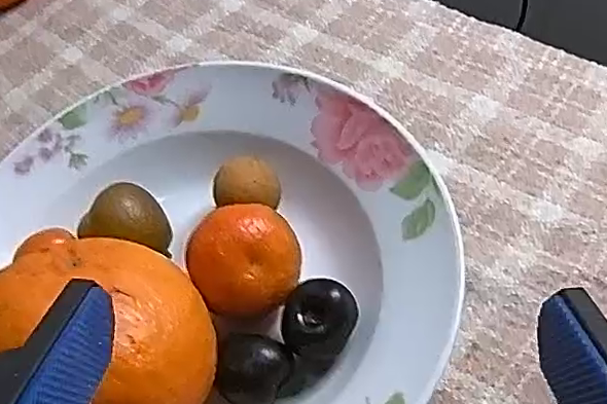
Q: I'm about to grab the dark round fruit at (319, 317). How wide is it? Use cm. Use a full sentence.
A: A gripper closing on the dark round fruit at (319, 317) needs an opening of about 2.2 cm.
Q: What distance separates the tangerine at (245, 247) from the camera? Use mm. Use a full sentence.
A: The tangerine at (245, 247) sits 187 mm from the camera.
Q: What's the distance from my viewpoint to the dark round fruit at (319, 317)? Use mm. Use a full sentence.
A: Seen from the camera, the dark round fruit at (319, 317) lies at a depth of 179 mm.
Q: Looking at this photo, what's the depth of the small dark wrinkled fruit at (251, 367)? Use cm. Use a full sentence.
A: The camera is separated from the small dark wrinkled fruit at (251, 367) by 17.6 cm.
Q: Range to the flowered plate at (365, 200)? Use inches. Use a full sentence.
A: Relative to the camera, the flowered plate at (365, 200) sits at a depth of 8.4 in.
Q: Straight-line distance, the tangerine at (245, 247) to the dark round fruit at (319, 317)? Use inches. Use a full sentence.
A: The straight-line distance between the tangerine at (245, 247) and the dark round fruit at (319, 317) is 1.2 in.
